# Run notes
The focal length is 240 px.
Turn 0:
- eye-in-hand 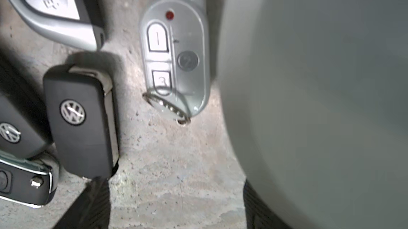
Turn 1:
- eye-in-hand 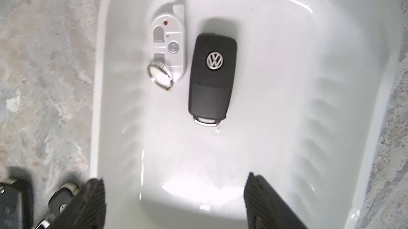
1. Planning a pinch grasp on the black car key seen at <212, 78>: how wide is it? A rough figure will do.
34 mm.
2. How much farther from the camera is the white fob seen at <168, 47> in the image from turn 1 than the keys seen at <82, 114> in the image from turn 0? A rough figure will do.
75 mm.
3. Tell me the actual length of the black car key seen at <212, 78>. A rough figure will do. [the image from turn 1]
70 mm.
